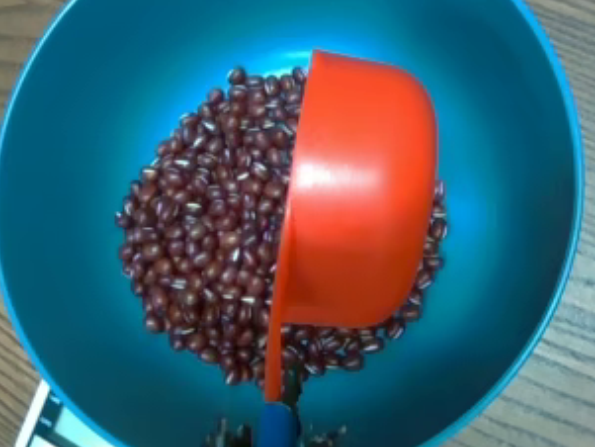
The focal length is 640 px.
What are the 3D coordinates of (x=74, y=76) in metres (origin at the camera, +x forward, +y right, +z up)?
(0.207, -0.072, 0.048)

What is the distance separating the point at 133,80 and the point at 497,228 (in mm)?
135

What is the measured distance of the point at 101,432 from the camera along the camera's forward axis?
0.565ft

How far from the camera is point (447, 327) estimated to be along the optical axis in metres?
0.210

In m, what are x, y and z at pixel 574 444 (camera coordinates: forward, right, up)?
(0.244, 0.106, -0.085)

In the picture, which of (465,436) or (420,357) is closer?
(420,357)

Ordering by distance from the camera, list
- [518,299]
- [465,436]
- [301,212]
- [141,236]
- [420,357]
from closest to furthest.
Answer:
[301,212] < [518,299] < [420,357] < [141,236] < [465,436]

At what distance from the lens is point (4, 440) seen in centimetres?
28.6

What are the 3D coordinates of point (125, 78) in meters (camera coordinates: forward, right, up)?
(0.225, -0.060, 0.051)

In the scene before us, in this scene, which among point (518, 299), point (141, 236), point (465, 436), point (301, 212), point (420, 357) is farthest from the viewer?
point (465, 436)

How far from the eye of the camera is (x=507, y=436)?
0.816 ft

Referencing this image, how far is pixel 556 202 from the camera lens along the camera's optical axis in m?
0.169

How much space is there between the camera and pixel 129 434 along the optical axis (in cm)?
17.6

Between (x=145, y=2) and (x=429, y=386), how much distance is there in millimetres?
151

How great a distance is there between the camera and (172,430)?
188 millimetres

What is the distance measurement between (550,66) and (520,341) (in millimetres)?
70

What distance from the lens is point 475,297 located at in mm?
205

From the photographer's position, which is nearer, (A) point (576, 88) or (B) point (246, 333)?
(B) point (246, 333)

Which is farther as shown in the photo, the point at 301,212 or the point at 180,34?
the point at 180,34

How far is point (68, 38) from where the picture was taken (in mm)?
199

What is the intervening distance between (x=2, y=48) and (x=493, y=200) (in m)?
0.251

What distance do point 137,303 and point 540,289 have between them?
0.137 meters

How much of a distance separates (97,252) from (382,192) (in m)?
0.125
